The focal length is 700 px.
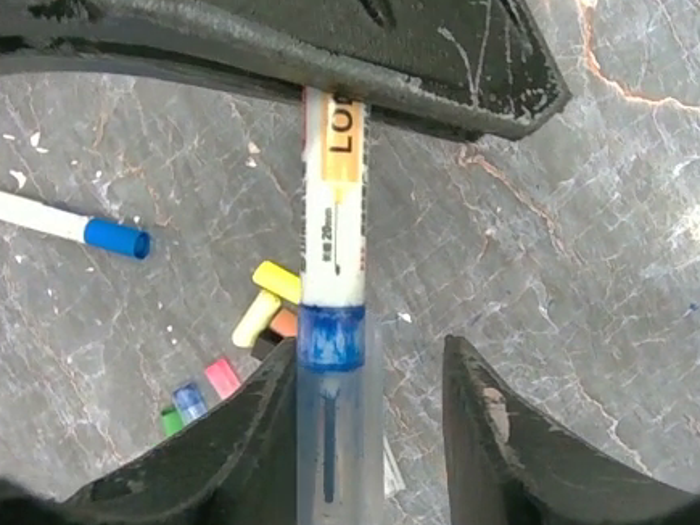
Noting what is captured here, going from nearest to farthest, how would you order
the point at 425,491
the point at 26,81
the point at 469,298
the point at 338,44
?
the point at 338,44 < the point at 469,298 < the point at 425,491 < the point at 26,81

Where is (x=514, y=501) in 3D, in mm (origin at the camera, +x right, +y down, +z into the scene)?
(16, 24, 68)

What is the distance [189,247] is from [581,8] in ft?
0.72

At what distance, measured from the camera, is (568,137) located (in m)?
0.29

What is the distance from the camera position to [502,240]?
313 millimetres

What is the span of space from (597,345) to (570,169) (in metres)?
0.08

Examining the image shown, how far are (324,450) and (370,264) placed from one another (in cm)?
21.7

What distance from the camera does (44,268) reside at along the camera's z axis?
15.69 inches

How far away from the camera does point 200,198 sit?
1.174ft

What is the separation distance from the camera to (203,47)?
0.10 m

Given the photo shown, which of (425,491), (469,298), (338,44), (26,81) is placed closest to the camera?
(338,44)

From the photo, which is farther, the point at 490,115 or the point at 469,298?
the point at 469,298

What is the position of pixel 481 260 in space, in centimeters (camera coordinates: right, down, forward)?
(6.1, -0.1, 31.8)

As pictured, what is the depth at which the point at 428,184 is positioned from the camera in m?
0.32

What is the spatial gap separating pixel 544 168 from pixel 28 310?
0.30m

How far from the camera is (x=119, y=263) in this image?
1.252 ft

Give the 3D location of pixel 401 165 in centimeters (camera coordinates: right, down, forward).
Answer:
(2.4, -4.5, 32.1)

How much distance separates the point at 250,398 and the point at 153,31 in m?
0.05

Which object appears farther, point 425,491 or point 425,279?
point 425,491

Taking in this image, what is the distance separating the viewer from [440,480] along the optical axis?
0.35m

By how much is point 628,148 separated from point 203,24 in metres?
0.24

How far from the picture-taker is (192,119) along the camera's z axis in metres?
0.35
